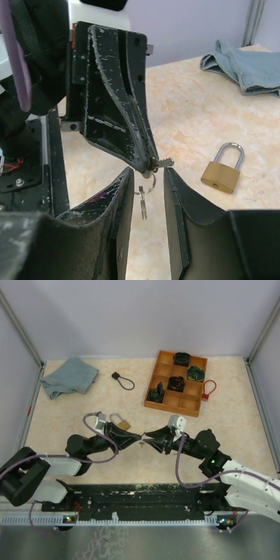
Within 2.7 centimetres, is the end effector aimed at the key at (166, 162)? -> Yes.
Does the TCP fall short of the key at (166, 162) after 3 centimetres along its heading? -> No.
